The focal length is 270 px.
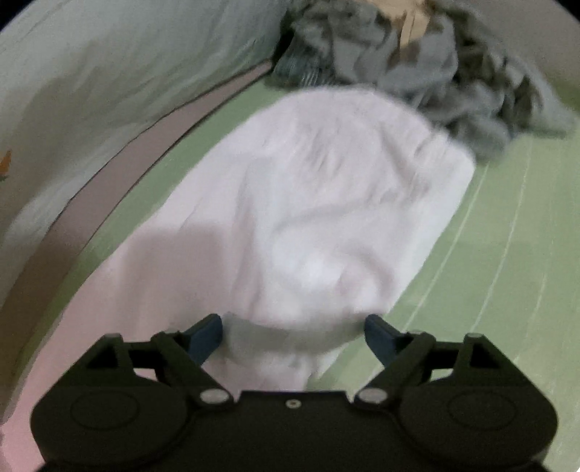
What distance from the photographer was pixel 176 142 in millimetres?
353

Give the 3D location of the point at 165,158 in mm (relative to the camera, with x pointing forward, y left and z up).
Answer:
(344, 194, 137)

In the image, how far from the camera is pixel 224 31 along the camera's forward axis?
0.304 meters

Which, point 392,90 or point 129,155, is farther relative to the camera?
point 129,155

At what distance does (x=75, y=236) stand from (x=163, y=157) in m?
0.169

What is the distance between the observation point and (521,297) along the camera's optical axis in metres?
0.156

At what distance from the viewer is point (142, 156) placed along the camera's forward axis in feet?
1.007

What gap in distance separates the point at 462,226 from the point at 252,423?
225mm

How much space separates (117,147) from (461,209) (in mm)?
388

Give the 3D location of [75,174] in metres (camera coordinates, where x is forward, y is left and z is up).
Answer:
(0.228, 0.260, 0.091)

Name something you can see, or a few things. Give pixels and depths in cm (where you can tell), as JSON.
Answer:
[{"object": "pale wall", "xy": [91, 91], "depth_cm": 19.5}, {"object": "brown skirting strip", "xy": [120, 174], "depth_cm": 28.8}, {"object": "green striped sheet", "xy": [489, 254], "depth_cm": 18.3}, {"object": "white garment", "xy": [319, 218]}]

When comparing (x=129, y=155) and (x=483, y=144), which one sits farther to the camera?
(x=129, y=155)

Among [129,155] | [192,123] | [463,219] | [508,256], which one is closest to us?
[508,256]

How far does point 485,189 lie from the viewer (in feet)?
0.696

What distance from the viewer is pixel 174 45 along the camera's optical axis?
25.3cm

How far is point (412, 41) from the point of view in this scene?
0.775 ft

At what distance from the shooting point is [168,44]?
0.245 meters

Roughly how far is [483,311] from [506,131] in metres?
0.207
